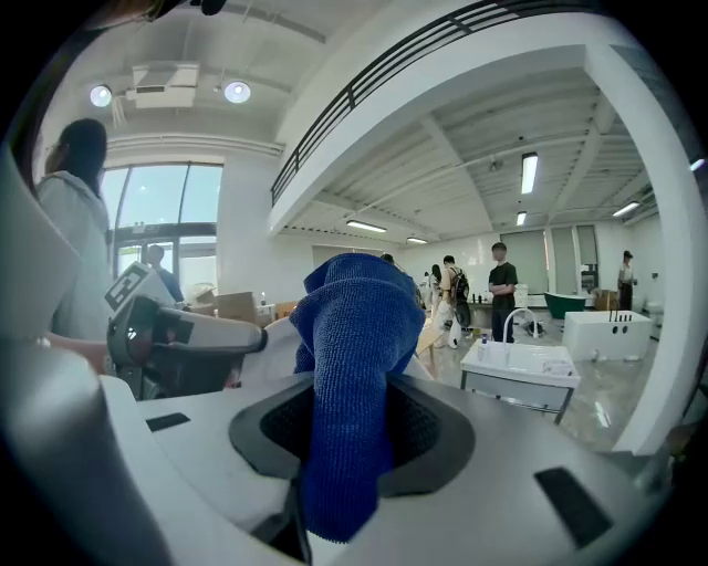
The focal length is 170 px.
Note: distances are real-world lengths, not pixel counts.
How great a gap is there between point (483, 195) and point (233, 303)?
16.195ft

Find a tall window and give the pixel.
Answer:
(167, 216)

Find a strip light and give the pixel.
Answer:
[528,174]

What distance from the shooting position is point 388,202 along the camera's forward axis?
3125 mm

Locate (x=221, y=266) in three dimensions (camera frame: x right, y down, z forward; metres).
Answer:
(-2.907, -0.481, 3.079)

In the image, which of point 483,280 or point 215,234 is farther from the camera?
point 483,280

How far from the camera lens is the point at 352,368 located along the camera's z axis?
7.1cm

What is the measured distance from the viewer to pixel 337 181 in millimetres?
2290

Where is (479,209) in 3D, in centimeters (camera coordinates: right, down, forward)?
(300.1, -190.7, 322.3)

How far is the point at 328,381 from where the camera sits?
71mm

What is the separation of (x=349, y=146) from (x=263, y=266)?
3.292 metres

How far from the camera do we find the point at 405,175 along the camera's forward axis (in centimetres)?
219.2

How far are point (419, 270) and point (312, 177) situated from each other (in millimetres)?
5251

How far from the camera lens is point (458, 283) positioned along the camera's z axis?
240.9 cm

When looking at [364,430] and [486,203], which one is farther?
[486,203]

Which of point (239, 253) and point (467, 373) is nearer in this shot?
point (467, 373)

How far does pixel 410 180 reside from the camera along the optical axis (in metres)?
2.339

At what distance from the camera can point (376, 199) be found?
9.729ft

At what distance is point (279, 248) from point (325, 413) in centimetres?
443.2
